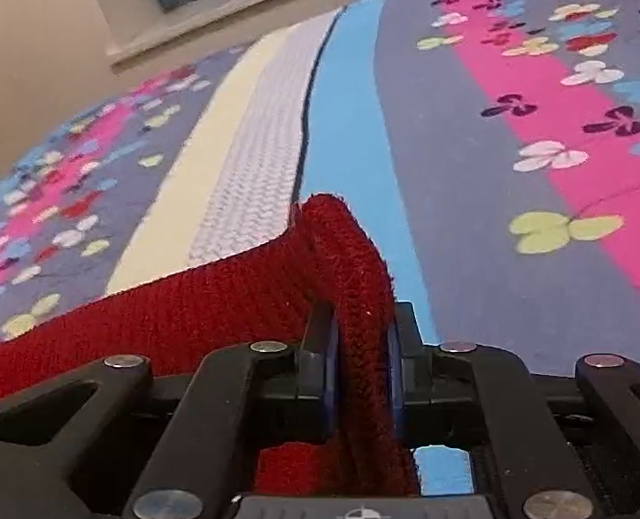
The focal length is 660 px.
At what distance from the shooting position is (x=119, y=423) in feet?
0.268

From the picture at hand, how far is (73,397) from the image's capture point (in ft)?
0.285

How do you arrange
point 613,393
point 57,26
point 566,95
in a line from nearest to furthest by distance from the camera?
point 613,393 < point 566,95 < point 57,26

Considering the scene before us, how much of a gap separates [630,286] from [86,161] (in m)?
0.963

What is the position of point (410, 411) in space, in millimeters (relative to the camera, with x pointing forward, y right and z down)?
(94, 13, 22)

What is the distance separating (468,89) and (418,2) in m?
0.581

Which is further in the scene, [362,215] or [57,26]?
[57,26]

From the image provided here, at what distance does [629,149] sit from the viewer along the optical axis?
1.621ft

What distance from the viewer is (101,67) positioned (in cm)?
199.3

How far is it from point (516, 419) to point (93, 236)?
2.490 ft

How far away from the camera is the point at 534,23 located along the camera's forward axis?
0.874 m

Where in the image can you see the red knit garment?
[18, 362]

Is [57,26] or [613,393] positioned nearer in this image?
[613,393]

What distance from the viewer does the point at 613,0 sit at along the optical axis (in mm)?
841

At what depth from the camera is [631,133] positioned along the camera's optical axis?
0.515 metres

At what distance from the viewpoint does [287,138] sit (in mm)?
813

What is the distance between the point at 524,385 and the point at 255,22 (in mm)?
2027

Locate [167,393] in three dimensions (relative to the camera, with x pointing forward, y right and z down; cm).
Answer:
(9.3, -2.2, 2.0)
